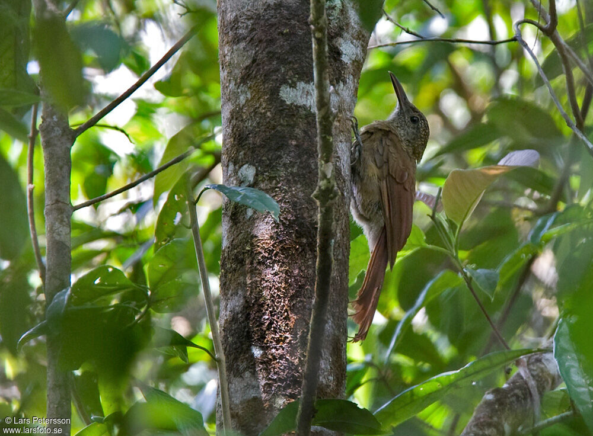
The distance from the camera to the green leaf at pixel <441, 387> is 86.8 centimeters.
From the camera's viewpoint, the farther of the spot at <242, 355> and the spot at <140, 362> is the spot at <242, 355>.
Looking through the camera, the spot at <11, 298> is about 55.9 centimeters away.
